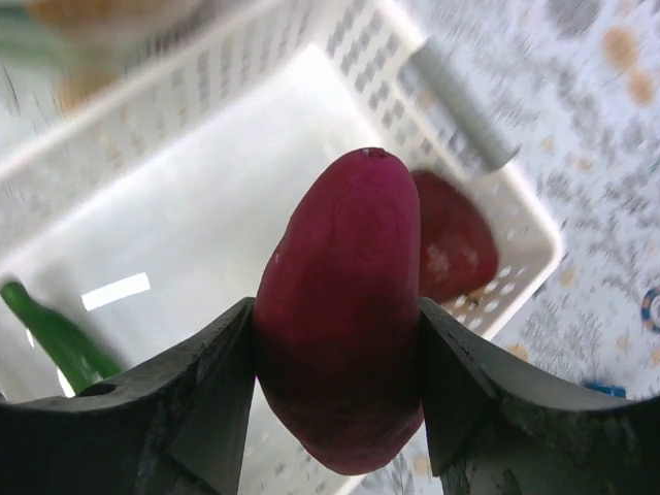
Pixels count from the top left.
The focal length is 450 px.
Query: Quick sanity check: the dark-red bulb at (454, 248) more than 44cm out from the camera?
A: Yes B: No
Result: B
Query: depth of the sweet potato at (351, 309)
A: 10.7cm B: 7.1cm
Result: A
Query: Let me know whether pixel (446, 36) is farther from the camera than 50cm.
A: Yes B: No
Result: B
